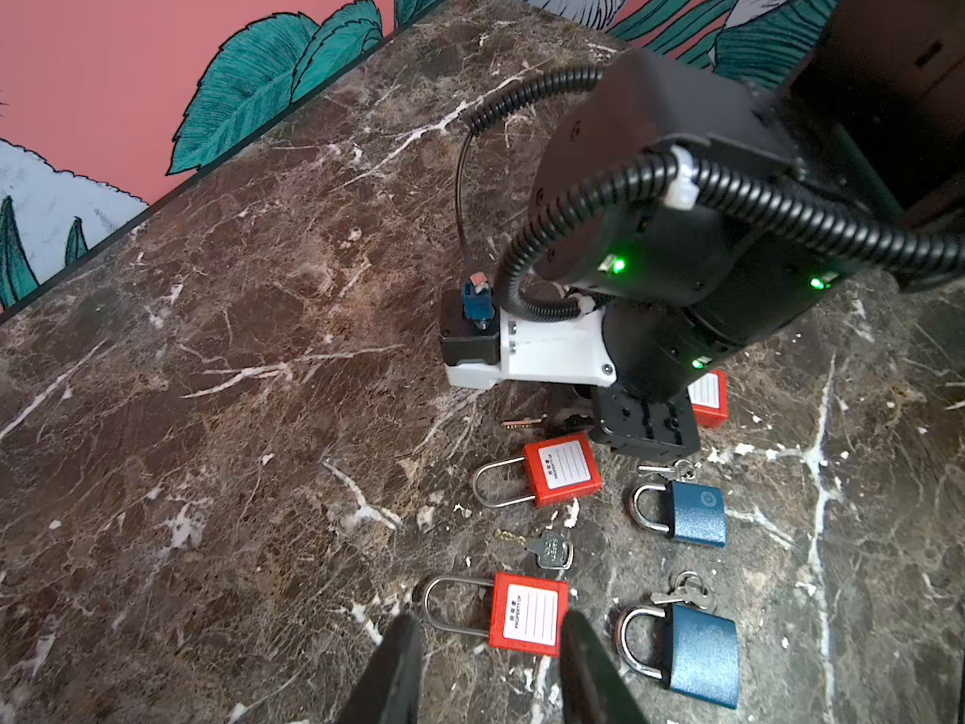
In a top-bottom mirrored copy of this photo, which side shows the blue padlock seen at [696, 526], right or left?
right
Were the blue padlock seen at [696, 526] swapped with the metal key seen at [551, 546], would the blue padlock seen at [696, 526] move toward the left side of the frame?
yes
